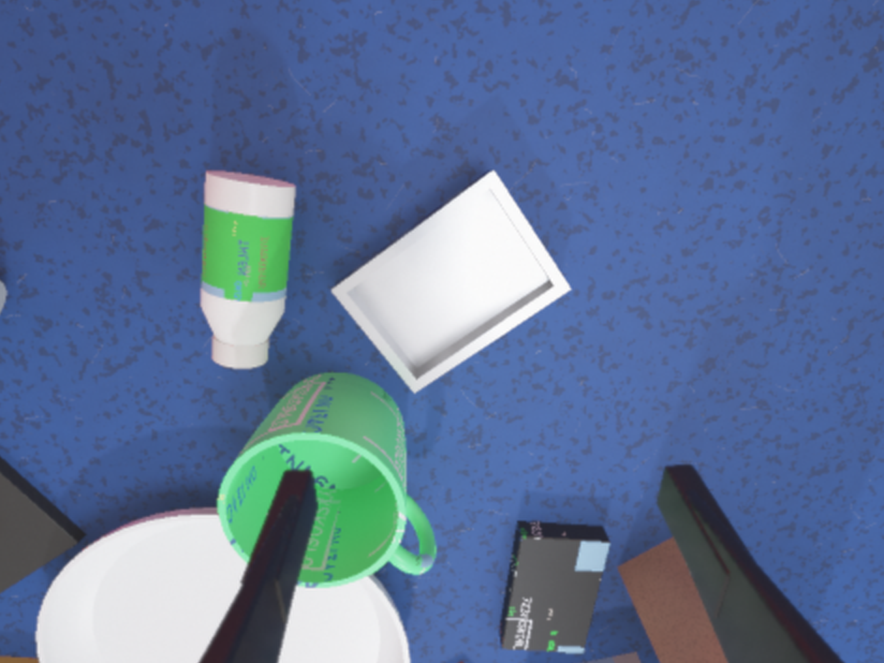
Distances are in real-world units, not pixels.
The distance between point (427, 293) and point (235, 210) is 11.4 cm.
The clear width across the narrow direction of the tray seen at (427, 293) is 6.5 cm.
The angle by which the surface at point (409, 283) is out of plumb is 90 deg.
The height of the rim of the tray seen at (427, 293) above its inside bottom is 1.8 cm.
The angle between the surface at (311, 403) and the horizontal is 87 deg.
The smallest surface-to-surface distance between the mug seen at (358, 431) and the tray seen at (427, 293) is 1.9 cm.
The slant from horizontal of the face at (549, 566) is 0 deg.
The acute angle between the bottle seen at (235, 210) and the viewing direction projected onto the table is 15 deg.
